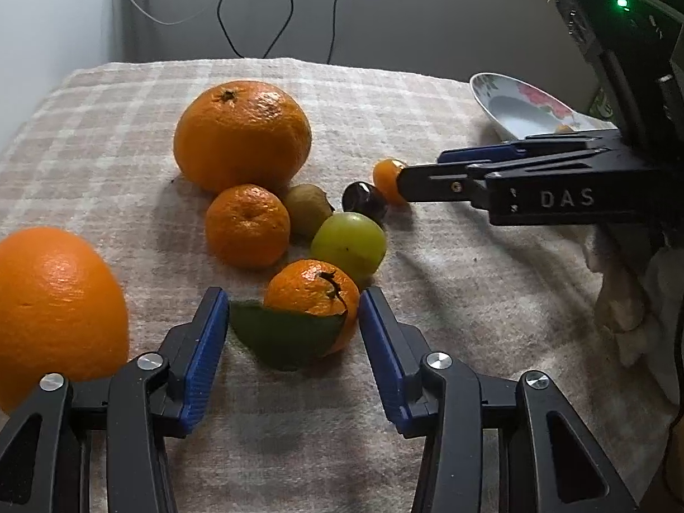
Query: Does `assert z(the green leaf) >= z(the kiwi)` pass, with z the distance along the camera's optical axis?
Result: no
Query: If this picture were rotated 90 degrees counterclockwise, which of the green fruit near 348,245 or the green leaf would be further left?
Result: the green fruit
